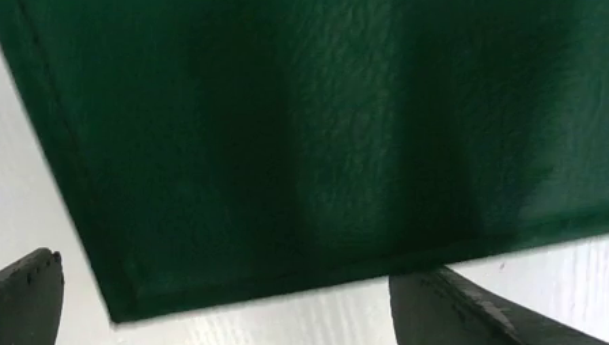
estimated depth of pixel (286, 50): 81 millimeters
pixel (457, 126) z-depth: 89 millimeters
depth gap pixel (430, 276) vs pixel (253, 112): 37 millimeters
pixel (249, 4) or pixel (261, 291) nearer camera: Pixel (249, 4)
